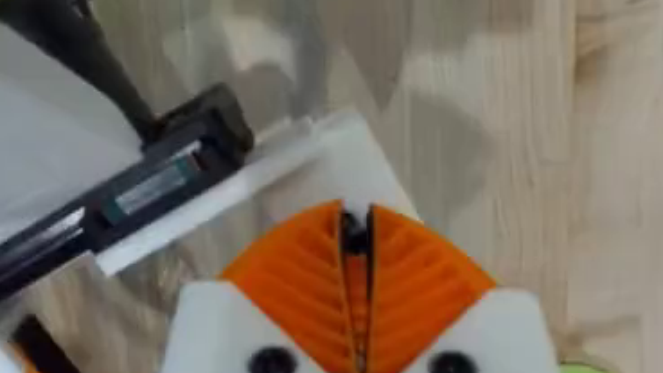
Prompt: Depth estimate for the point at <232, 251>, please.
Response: The depth is 39.2 cm.

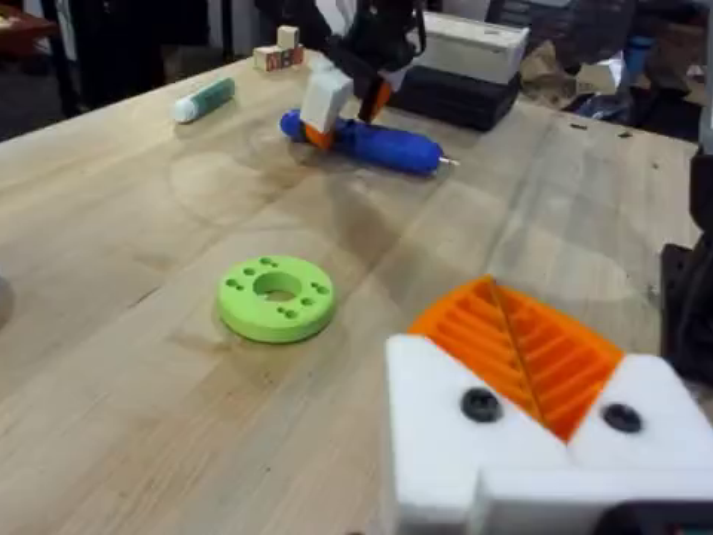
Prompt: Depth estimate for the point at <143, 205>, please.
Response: The depth is 53.2 cm.

